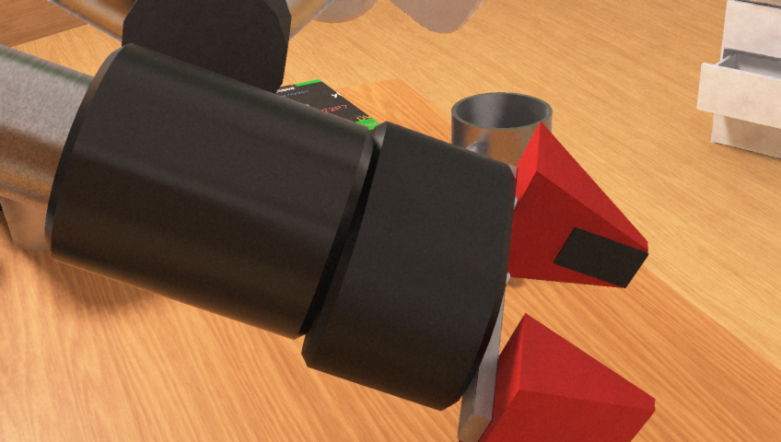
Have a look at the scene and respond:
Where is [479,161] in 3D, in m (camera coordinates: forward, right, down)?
(0.331, 0.027, -0.018)

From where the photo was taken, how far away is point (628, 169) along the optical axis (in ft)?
8.554

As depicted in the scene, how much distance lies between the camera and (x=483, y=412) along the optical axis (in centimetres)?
28.8

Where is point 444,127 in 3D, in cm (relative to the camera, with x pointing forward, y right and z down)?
(91.0, 4.5, -7.8)

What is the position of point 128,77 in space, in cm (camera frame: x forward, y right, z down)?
(29.6, -7.1, -3.9)

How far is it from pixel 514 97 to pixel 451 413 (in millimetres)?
278

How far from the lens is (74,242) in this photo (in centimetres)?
29.8

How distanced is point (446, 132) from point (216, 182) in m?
0.620

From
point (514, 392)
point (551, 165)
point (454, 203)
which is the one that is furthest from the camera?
point (551, 165)

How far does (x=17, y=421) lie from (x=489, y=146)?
33.6 centimetres

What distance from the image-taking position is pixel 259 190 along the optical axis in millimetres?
292

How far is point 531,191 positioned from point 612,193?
7.220 ft

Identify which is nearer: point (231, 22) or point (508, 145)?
point (231, 22)

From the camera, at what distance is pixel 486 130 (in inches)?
28.03

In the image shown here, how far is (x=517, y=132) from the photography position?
0.711 m

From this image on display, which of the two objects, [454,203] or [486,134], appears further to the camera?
[486,134]

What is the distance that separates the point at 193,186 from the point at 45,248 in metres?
0.484

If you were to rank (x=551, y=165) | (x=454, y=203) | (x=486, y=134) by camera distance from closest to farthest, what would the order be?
(x=454, y=203) < (x=551, y=165) < (x=486, y=134)

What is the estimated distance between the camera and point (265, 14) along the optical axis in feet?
1.178

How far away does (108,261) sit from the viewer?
302 mm

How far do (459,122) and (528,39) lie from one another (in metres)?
2.851

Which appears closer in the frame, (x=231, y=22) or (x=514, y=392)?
(x=514, y=392)

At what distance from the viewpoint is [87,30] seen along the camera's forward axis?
371.6 centimetres
